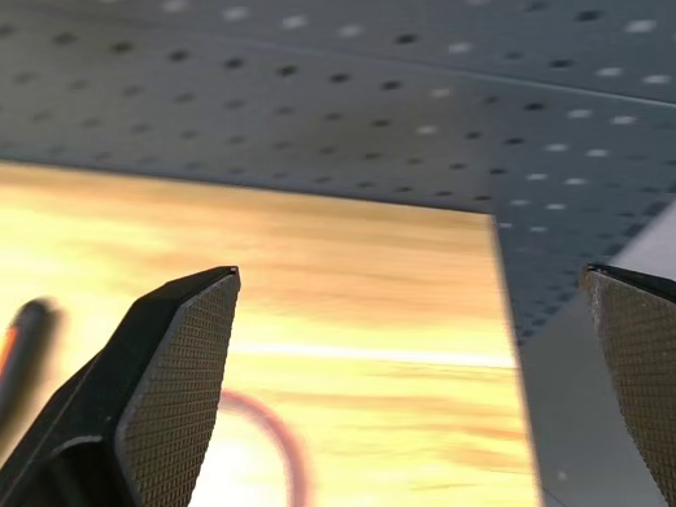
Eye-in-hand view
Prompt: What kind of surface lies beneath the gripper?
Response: It is a light, yellowish wood-grain tabletop with a bright glare on it.

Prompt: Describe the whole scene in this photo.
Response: Two dark gripper fingers with textured inner pads reach in from the left and right over a brightly lit wooden surface. A blurry reddish curve and a dark item with an orange part are visible toward the left. Grey panels full of small holes stand behind the surface.

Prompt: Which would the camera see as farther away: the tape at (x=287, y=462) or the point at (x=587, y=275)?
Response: The tape at (x=287, y=462).

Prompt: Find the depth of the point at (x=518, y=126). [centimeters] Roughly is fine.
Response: 26 cm.

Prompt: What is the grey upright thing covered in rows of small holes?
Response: A perforated panel, like pegboard

